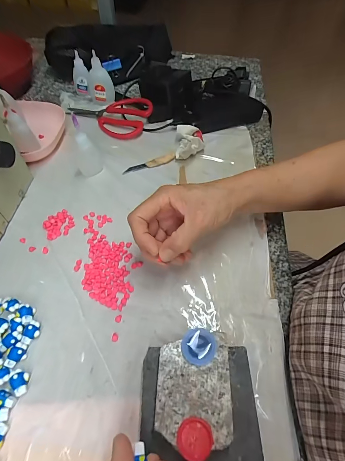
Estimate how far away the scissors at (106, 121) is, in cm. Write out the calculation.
Edge pixels: (71, 114), (149, 100)
Real span across the line of sight ≈ 14.0 cm
Span in pixels = sqrt((149 - 71)^2 + (114 - 100)^2) = 79 px
Focal length ≈ 260 px
Depth = focal length * real span / span in pixels = 260 * 14.0 / 79 = 46.1 cm
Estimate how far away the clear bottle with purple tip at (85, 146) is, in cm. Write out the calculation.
Edge pixels: (74, 114), (88, 177)
Real span across the line of sight ≈ 8.9 cm
Span in pixels = sqrt((88 - 74)^2 + (177 - 114)^2) = 65 px
Depth = focal length * real span / span in pixels = 260 * 8.9 / 65 = 35.6 cm
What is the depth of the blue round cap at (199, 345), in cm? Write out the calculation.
Edge pixels: (199, 328), (199, 366)
Real span across the line of sight ≈ 3.4 cm
Span in pixels = 366 - 328 = 38 px
Depth = focal length * real span / span in pixels = 260 * 3.4 / 38 = 23.3 cm
